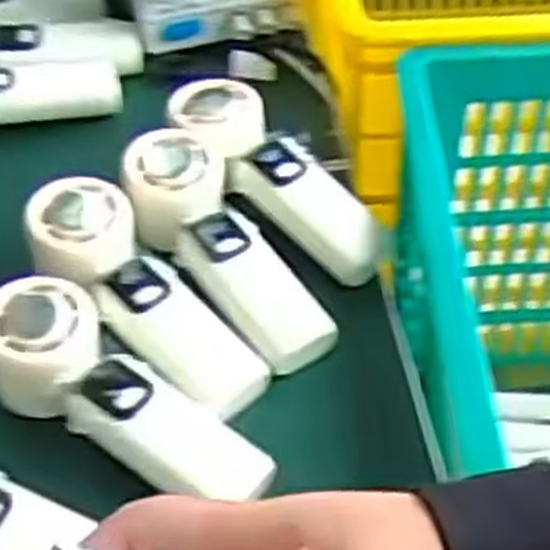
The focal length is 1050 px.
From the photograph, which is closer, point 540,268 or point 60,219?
point 60,219

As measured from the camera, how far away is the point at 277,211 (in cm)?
62.3

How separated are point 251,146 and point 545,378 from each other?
1.410 feet

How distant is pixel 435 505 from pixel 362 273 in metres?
0.31

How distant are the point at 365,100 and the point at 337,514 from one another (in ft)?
1.55

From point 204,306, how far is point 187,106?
14.9cm

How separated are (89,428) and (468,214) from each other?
1.247 feet

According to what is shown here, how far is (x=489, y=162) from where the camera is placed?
0.75m

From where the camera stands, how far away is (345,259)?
2.006 ft

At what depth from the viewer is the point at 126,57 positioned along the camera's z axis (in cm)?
76.4

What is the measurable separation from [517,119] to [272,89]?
17.5 cm

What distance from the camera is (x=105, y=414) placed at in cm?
52.4

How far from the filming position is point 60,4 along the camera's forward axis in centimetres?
78.1

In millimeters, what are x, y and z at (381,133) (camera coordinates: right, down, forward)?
(77, -102, 754)

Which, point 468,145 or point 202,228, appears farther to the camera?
point 468,145

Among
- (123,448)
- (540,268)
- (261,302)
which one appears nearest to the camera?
(123,448)

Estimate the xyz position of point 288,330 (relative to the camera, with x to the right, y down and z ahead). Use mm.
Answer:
(7, 30, 571)

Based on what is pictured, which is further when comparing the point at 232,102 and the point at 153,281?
the point at 232,102

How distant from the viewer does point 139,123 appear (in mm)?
739

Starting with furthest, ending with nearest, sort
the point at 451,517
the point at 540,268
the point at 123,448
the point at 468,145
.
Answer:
the point at 540,268 > the point at 468,145 > the point at 123,448 > the point at 451,517

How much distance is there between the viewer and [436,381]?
2.285 ft

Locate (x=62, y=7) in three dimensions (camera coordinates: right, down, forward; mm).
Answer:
(-157, -199, 778)

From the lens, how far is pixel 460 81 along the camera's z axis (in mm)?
689
